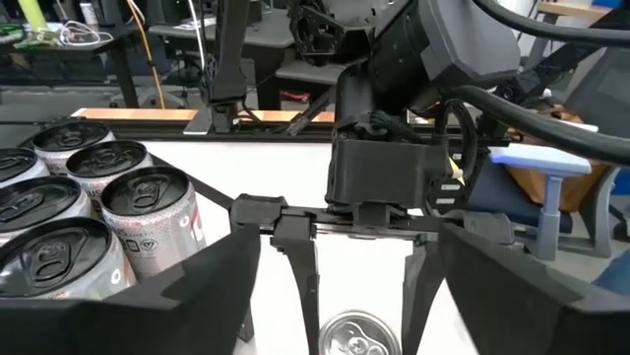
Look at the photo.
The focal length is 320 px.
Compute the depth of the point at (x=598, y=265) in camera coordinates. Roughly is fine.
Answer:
About 43 inches.
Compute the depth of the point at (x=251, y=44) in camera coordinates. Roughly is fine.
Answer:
About 35 inches.
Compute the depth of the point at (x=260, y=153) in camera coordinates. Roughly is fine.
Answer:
About 26 inches.
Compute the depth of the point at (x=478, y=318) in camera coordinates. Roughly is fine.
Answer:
About 3 inches.
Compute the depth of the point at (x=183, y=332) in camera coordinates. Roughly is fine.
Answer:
About 2 inches.
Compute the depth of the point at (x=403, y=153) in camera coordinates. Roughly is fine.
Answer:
About 6 inches.
